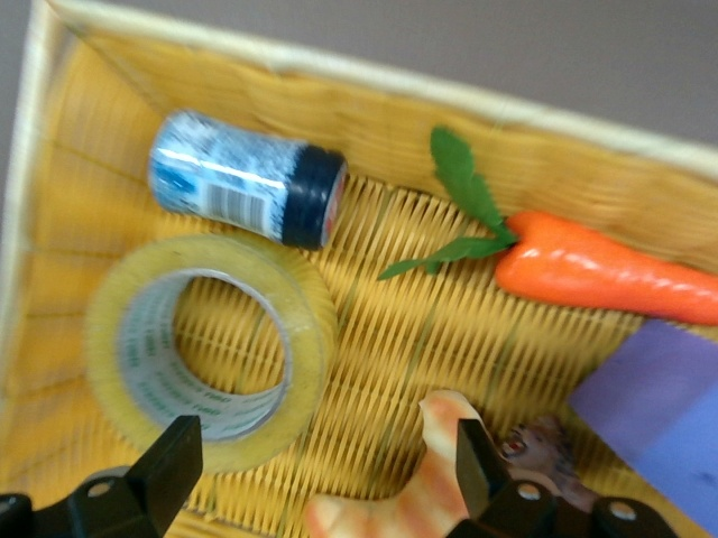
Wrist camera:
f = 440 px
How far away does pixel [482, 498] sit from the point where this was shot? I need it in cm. 11.6 cm
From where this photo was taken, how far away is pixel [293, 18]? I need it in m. 0.228 m
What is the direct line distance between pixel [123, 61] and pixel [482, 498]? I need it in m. 0.216 m
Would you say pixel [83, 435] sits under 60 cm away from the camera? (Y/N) Y
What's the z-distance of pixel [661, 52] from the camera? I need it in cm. 21.6 cm
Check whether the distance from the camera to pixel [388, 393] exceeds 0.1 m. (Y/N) Y
